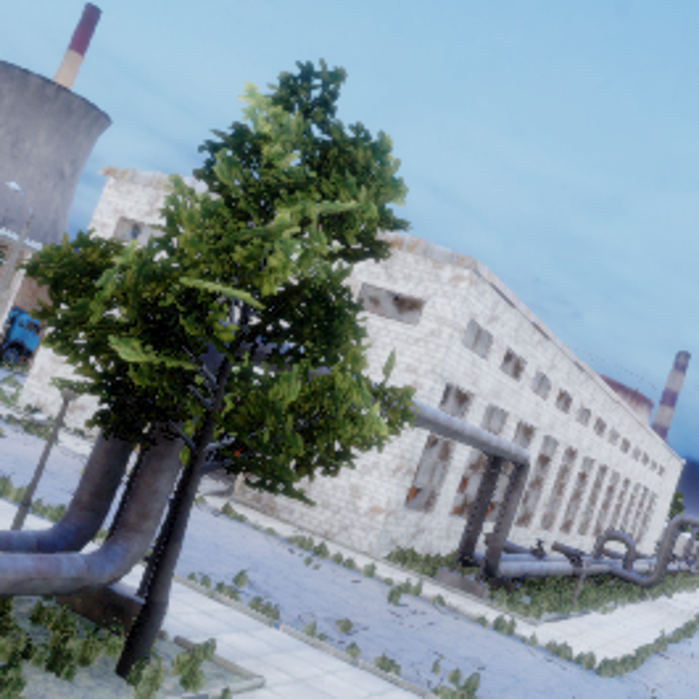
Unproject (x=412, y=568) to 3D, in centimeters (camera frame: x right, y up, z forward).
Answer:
(239, -767, 2916)

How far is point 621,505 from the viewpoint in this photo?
211 ft

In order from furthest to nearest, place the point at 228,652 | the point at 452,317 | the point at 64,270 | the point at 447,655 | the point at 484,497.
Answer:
the point at 452,317 → the point at 484,497 → the point at 447,655 → the point at 228,652 → the point at 64,270

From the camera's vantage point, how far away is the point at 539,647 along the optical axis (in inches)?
898

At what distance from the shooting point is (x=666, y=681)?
2376 centimetres

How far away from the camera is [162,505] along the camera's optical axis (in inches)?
553

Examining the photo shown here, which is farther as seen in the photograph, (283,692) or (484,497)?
(484,497)

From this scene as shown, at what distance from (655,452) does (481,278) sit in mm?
45291

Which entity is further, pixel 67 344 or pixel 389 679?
pixel 389 679

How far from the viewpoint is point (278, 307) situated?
1191cm

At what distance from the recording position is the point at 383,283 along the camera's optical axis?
108 feet

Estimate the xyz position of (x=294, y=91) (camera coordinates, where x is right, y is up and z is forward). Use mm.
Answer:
(-677, 3821, 13182)

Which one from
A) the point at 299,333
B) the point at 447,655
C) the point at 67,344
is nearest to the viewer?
the point at 67,344

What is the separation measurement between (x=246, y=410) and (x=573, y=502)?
43089 mm

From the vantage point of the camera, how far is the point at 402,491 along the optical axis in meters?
31.0

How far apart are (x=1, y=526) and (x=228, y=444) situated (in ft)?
26.0

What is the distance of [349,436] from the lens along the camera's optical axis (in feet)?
38.3

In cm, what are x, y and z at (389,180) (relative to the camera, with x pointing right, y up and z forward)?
(70, 247, 1274)

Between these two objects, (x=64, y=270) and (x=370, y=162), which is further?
(x=370, y=162)

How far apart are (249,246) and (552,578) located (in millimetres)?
30050

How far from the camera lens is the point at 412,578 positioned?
2822 cm

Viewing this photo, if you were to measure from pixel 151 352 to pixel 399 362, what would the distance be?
20382mm

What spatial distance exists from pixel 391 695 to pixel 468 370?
19.1m
